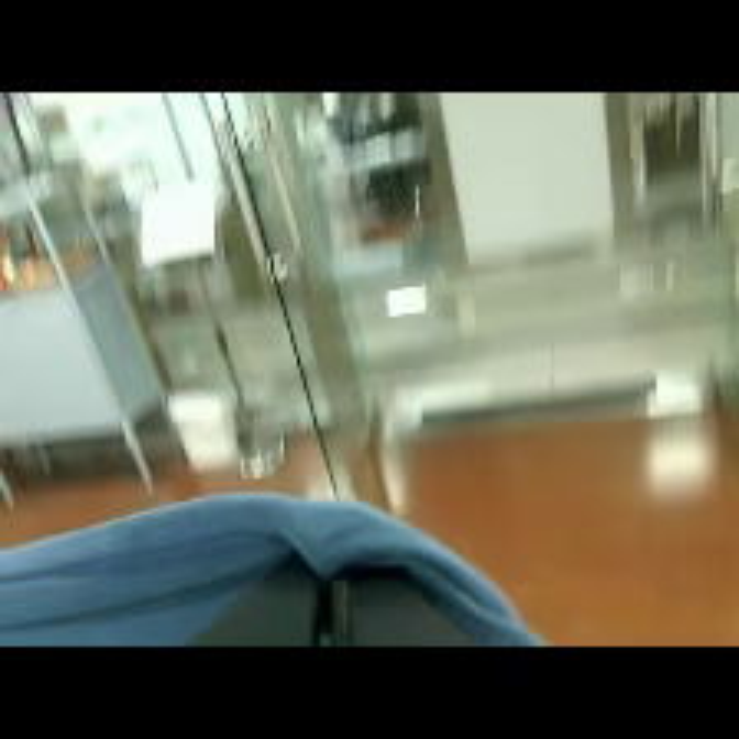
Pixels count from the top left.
- Range to pixel (288,611)?
- 14.7 cm from the camera.
- Could you work out the distance between pixel (387,605) and pixel (301,598)?
- Looks like 1.8 cm.
- Straight-line distance, pixel (288,611) to pixel (364,611)?
- About 1.5 cm, straight-line.
- what depth is pixel (387,605) at
- 15.2 cm from the camera.
